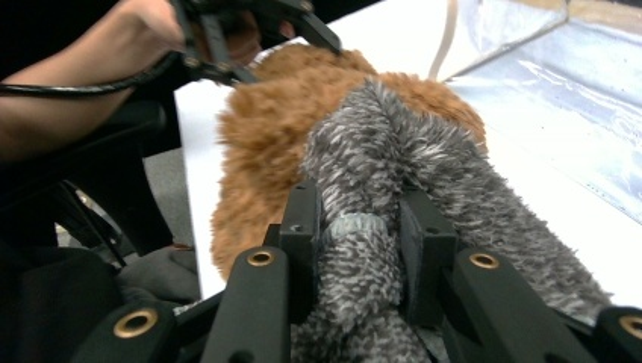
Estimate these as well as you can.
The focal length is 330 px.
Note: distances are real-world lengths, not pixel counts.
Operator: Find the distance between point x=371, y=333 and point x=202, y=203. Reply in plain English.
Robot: Taking depth into account, point x=371, y=333 and point x=202, y=203 are 298 millimetres apart.
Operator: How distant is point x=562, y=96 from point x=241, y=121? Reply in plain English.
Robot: The real-world distance between point x=241, y=121 and point x=562, y=96 is approximately 307 millimetres.
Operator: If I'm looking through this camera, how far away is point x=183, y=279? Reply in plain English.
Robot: The camera sees point x=183, y=279 at a depth of 376 millimetres.
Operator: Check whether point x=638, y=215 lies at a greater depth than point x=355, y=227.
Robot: yes
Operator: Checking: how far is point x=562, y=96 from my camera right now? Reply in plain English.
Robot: Point x=562, y=96 has a depth from the camera of 310 millimetres.
